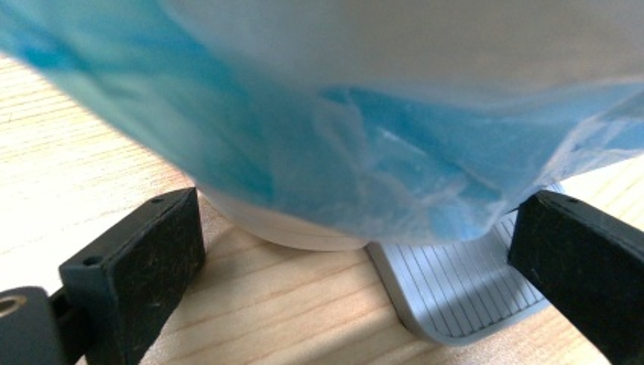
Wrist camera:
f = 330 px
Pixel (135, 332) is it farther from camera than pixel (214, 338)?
nope
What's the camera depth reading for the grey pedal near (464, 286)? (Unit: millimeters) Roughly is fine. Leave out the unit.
95
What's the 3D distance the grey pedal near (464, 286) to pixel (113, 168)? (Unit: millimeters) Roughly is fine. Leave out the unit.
117
